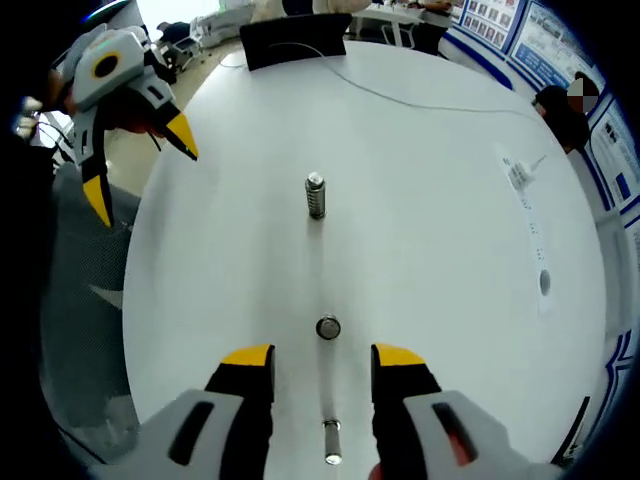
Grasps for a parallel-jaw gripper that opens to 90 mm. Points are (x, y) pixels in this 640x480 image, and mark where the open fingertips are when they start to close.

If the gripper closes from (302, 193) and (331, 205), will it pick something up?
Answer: Yes

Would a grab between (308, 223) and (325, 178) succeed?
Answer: Yes

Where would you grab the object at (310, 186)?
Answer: [[295, 200], [337, 197]]

